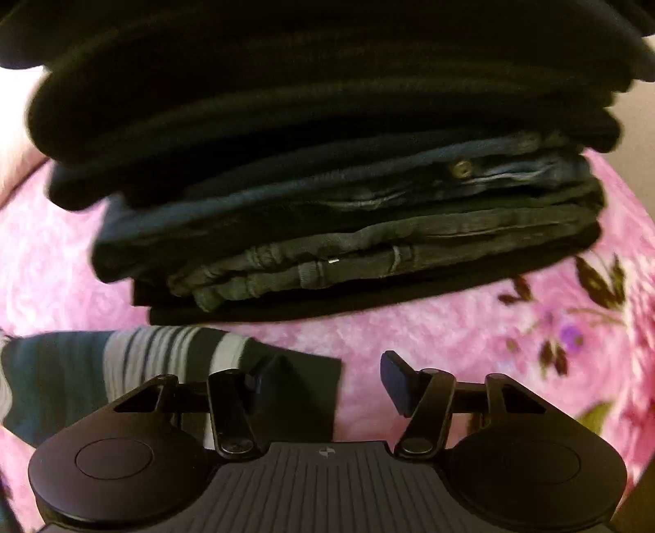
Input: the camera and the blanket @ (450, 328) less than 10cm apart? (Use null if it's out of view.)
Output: no
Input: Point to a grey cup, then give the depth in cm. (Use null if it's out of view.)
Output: null
